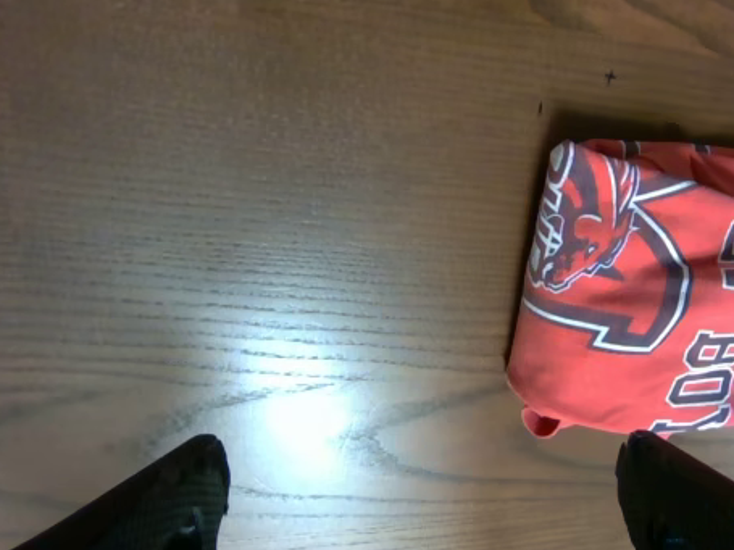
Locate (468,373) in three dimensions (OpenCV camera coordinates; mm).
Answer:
(56, 54, 283)

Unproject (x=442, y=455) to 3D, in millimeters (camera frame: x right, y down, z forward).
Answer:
(44, 105, 300)

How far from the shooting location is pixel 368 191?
24.0 cm

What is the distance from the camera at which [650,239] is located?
0.761 ft

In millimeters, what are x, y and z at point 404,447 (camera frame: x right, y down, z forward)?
(21, 97, 293)

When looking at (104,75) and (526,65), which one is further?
(526,65)

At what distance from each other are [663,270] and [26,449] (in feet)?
1.010

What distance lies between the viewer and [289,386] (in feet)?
0.878

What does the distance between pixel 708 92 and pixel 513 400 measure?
0.195m

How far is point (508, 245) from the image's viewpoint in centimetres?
26.1

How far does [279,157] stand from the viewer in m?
0.229

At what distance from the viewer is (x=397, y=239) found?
250 millimetres

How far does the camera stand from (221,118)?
0.220m

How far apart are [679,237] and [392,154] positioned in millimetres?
141

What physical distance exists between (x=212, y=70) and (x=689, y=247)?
0.225 m

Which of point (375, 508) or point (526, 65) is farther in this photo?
point (375, 508)

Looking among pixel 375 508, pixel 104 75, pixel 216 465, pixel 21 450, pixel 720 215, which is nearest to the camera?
pixel 216 465

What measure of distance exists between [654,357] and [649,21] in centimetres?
16.1

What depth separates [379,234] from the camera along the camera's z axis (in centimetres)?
24.8

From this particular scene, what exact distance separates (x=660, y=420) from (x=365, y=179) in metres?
0.198

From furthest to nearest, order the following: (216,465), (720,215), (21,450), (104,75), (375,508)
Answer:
(375,508), (21,450), (720,215), (104,75), (216,465)

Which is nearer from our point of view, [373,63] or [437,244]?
[373,63]

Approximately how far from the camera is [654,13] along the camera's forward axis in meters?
0.232
